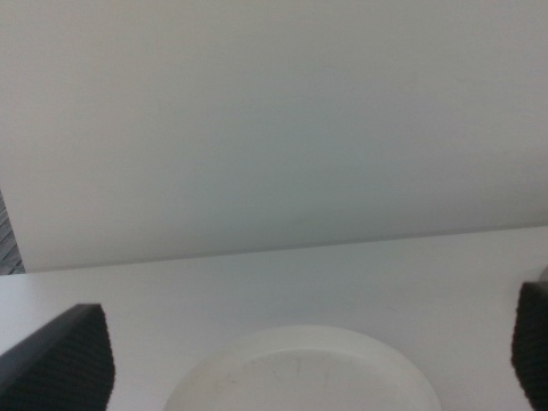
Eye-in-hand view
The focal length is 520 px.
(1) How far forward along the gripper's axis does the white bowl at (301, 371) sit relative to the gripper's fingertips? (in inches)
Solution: about 9.1 inches
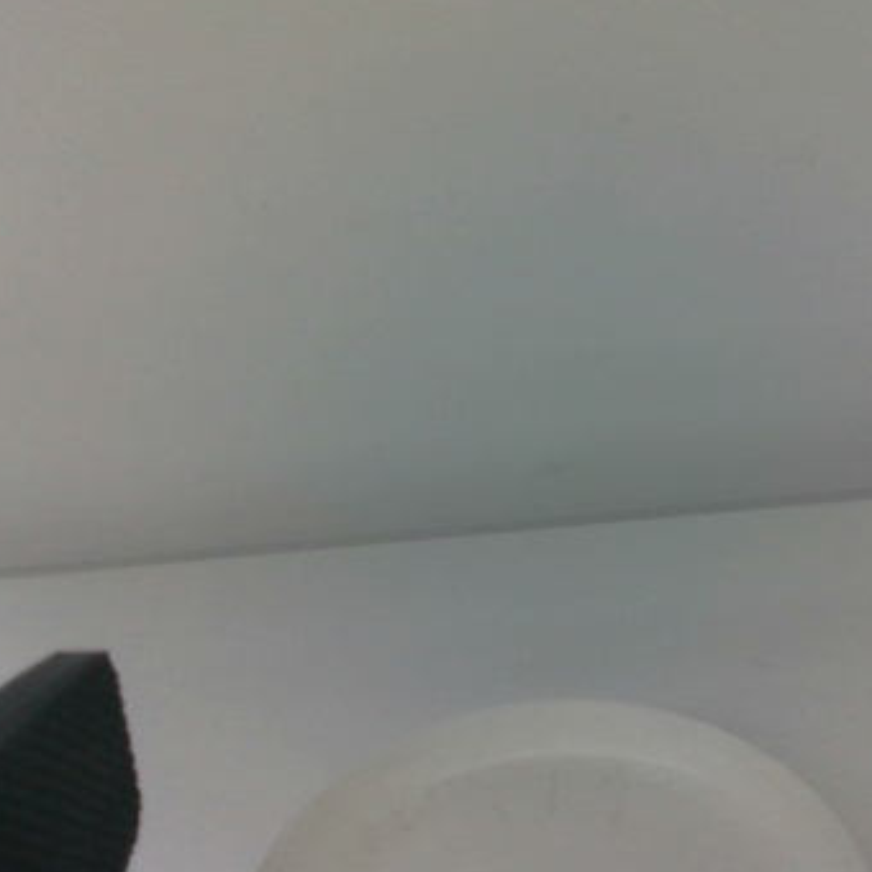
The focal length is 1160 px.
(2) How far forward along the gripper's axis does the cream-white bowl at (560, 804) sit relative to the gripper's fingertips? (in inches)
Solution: about 9.1 inches
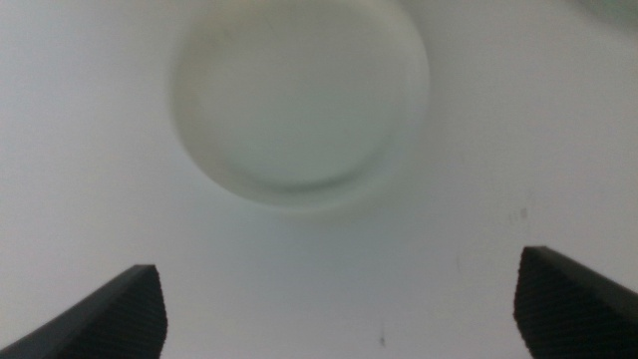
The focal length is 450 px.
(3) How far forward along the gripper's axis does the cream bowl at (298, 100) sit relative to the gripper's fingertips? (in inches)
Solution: about 9.4 inches
